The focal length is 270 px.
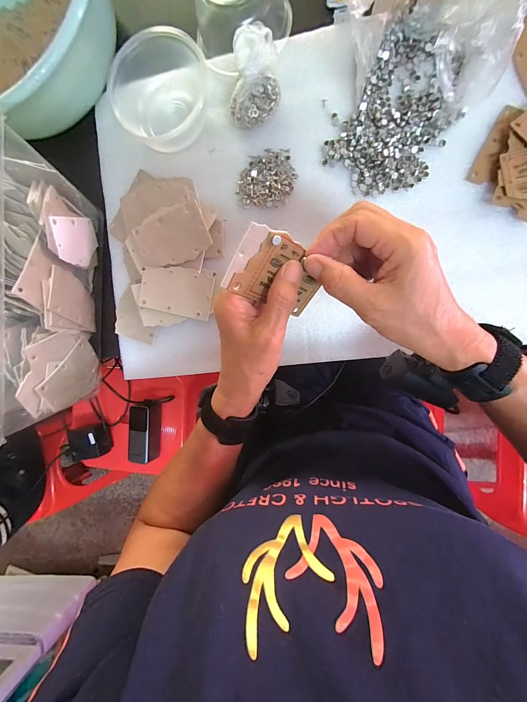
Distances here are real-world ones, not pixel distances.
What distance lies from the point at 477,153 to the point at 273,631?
0.441m

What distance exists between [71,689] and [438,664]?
0.191 m

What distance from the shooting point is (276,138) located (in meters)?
0.321

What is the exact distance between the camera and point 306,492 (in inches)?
9.20

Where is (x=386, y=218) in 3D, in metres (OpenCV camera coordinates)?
(0.083, -0.090, 0.185)

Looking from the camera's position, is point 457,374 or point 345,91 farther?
point 345,91

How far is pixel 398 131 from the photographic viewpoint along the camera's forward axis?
0.291 meters

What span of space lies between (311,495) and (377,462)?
10.7cm

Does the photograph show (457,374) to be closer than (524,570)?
No

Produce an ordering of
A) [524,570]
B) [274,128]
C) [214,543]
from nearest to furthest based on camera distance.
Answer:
[524,570] → [214,543] → [274,128]

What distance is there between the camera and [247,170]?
1.058 ft

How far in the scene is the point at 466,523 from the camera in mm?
183

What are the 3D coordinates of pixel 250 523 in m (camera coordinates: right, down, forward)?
(-0.010, 0.131, 0.208)

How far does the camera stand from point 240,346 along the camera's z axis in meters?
0.220

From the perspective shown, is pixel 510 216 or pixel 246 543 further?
pixel 510 216

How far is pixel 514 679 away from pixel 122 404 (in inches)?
29.83

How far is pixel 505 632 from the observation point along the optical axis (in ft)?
0.422

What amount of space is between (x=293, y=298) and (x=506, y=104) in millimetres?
317

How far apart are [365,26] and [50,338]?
16.78 inches

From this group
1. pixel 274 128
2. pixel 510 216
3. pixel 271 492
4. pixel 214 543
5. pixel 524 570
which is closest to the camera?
pixel 524 570

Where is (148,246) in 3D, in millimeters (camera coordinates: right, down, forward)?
(-134, -122, 320)

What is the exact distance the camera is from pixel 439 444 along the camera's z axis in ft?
1.264

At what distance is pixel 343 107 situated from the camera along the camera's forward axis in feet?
0.994
